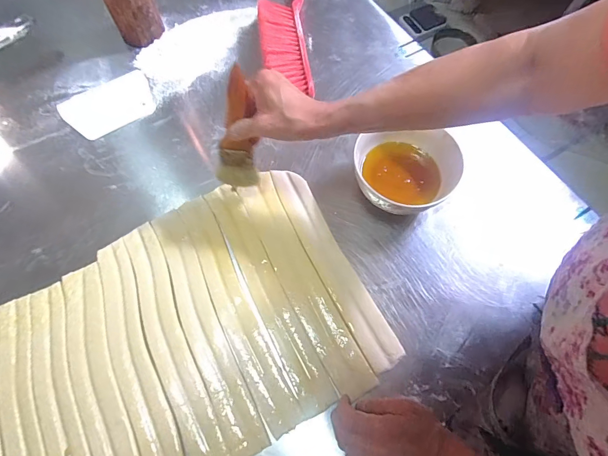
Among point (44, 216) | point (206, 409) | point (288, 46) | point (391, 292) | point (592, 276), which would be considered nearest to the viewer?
point (592, 276)

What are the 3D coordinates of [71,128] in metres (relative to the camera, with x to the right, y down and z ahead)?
(-0.398, -0.171, 0.610)

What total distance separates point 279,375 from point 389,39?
0.640 meters

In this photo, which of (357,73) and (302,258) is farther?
(357,73)

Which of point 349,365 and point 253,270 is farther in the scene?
point 253,270

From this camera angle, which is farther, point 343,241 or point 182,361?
point 343,241

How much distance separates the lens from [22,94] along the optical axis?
647mm

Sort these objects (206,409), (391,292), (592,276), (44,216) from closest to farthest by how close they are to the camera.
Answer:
(592,276), (206,409), (391,292), (44,216)

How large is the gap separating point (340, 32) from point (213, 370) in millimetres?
648

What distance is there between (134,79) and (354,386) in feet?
2.088

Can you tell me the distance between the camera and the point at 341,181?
0.570 meters

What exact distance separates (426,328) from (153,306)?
368mm

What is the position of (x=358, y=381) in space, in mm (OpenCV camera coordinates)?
(67, 190, 442)

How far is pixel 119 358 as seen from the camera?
0.456 metres

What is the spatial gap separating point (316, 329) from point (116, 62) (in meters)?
0.613

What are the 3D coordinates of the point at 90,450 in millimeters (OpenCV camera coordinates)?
(-250, 261, 417)

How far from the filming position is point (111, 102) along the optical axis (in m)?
0.634

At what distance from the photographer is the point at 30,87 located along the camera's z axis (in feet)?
2.146

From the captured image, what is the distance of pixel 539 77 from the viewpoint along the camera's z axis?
12.27 inches

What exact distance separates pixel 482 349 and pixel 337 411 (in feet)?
0.687

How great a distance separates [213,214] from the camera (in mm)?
534

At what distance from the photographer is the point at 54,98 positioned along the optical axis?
63.6cm

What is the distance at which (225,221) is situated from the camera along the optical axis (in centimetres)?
53.1
